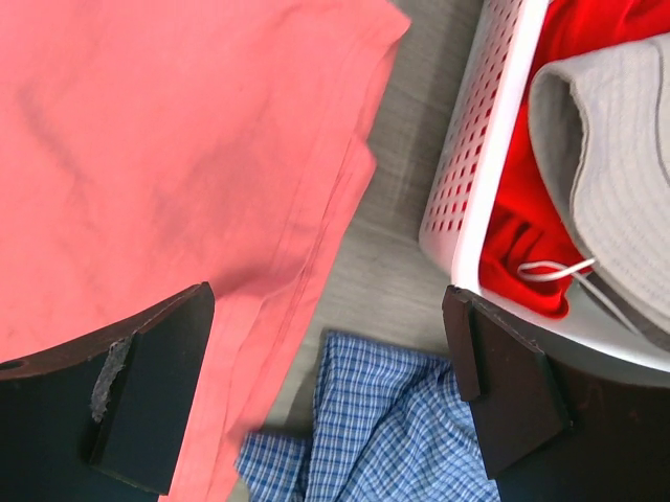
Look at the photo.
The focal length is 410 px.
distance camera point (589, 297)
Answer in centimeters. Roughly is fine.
It's 31 cm away.
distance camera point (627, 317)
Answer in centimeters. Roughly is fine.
It's 28 cm away.
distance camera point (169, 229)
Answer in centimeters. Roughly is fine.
It's 24 cm away.
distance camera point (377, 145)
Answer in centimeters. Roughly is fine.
It's 28 cm away.
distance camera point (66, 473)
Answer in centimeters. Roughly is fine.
It's 7 cm away.
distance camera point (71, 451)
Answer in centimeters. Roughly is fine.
It's 7 cm away.
